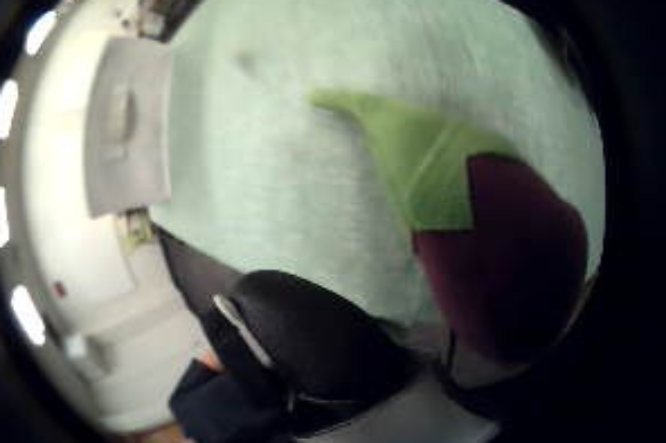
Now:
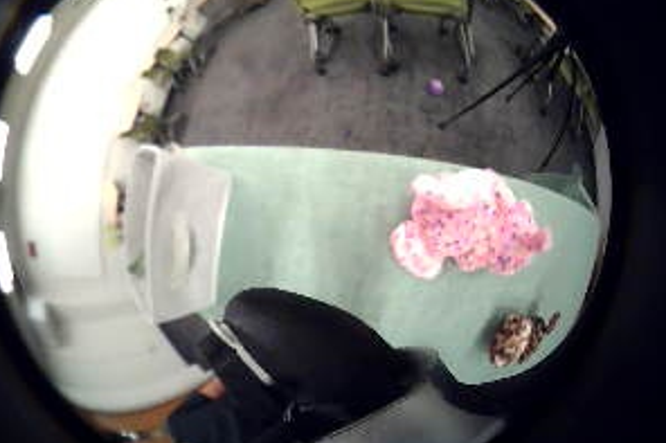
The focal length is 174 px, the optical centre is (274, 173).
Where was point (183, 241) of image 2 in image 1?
[118, 99]
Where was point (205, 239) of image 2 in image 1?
[149, 106]
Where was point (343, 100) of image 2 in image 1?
hidden
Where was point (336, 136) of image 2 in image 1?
hidden
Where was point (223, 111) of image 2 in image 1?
hidden
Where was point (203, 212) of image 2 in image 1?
[144, 76]
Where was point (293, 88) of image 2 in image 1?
hidden
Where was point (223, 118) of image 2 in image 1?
hidden
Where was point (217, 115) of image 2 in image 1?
hidden
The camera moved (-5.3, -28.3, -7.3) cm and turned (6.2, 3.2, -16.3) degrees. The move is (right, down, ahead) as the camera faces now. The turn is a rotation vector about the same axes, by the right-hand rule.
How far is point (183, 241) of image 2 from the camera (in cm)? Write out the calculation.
Match in image 1: (118, 99)
Lens distortion: too large to triangulate
Depth by eye ≈ 28.0 cm
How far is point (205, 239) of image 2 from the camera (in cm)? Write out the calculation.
Match in image 1: (149, 106)
Lens distortion: too large to triangulate
Depth by eye ≈ 32.4 cm
